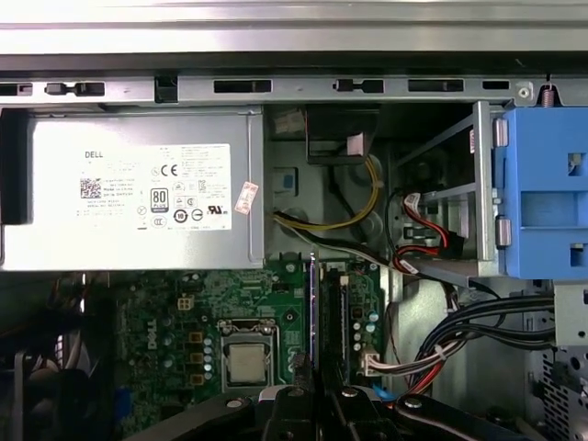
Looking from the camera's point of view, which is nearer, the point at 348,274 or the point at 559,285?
the point at 559,285

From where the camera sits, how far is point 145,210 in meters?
0.179

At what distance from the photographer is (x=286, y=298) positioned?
1.053 feet

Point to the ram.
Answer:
[312, 305]

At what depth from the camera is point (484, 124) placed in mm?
174

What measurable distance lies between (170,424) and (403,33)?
178 millimetres

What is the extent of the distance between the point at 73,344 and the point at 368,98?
0.233 metres

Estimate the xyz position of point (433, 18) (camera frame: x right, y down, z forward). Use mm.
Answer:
(65, -96, 168)

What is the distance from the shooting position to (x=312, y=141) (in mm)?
184

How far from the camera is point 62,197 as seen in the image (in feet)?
0.586

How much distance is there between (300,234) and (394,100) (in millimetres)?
160

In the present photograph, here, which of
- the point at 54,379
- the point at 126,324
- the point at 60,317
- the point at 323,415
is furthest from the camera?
the point at 126,324

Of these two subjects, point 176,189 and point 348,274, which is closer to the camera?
point 176,189

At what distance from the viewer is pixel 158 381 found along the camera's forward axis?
31.8cm

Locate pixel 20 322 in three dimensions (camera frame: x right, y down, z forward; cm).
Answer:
(-15.7, 5.6, 20.7)

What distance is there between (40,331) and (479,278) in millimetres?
244

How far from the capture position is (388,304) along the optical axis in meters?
0.331

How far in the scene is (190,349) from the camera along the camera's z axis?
31.9cm
